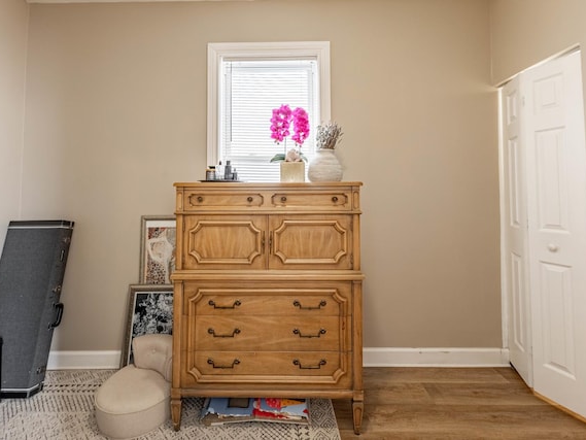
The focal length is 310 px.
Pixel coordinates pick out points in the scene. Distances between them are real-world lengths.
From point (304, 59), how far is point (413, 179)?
1.36 m

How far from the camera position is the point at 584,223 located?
1.87m

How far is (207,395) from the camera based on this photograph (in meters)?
1.82

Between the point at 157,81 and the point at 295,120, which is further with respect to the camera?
the point at 157,81

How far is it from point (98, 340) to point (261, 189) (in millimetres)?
1983

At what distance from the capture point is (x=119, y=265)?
2.65 m

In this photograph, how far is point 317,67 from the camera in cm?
261

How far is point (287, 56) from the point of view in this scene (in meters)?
2.61

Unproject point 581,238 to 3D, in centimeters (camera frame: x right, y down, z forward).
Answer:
(179, 11, 188)

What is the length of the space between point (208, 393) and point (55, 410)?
1.10m

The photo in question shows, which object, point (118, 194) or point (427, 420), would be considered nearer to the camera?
point (427, 420)

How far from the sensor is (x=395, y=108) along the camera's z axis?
8.50 ft

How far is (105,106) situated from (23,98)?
2.20 feet

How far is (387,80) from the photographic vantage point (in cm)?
259

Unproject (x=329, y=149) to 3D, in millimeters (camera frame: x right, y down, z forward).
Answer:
(246, -473, 2117)

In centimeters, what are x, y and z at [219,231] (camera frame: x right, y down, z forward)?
(-43, 7, 189)

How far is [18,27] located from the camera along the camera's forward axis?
2.62 m

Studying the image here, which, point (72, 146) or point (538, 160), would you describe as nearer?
point (538, 160)

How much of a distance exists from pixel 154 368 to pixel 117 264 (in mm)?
941

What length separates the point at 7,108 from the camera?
253 cm

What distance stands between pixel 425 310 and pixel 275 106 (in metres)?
2.12
